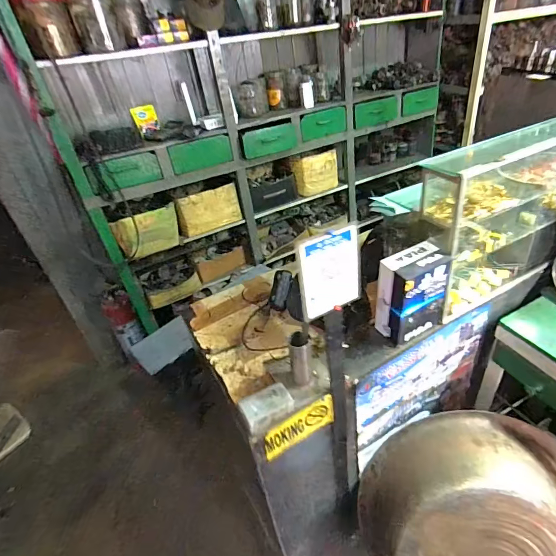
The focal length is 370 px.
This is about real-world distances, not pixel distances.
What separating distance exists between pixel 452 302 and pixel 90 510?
1.64m

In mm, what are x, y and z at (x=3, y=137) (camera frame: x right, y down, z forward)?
(-1096, -569, 1604)

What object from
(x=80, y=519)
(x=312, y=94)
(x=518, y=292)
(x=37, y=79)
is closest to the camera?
(x=518, y=292)

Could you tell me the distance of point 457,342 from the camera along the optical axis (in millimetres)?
1038

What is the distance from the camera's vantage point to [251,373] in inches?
35.54

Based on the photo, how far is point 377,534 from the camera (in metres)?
1.10

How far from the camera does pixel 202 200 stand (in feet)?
5.88

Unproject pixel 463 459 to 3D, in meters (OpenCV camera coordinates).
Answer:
(0.475, 0.462, 0.927)

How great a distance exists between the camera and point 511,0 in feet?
6.24

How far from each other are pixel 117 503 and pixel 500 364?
1590 millimetres

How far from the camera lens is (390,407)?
101.7 cm

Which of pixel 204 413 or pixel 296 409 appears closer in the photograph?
pixel 296 409

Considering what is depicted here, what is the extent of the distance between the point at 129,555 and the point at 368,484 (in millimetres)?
989

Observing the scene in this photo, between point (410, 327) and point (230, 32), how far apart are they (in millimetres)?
1397

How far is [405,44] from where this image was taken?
88.25 inches

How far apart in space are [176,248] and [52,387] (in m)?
1.01

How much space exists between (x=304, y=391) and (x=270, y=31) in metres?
1.52

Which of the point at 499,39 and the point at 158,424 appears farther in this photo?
the point at 499,39

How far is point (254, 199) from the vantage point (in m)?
1.99

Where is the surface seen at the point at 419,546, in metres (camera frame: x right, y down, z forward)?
(0.359, 0.677, 0.933)

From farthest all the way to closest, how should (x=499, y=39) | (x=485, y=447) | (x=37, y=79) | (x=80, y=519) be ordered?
(x=499, y=39), (x=80, y=519), (x=37, y=79), (x=485, y=447)

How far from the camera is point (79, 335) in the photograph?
2217 millimetres

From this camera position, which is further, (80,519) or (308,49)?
(308,49)
